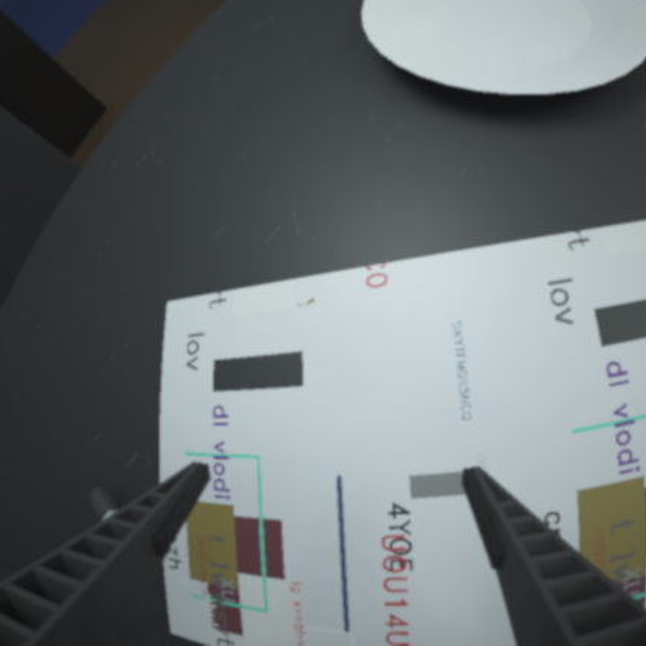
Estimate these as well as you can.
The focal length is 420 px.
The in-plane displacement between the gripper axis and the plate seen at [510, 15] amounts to 114 millimeters to the right and 224 millimeters up.
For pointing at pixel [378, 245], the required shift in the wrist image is up.
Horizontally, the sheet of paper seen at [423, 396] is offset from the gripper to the right.
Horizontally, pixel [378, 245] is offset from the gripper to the right.
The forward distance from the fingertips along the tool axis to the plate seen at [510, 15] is 172 millimeters.
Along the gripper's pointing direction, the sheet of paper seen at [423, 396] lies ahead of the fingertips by 79 millimeters.
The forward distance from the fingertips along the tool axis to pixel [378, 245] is 121 millimeters.
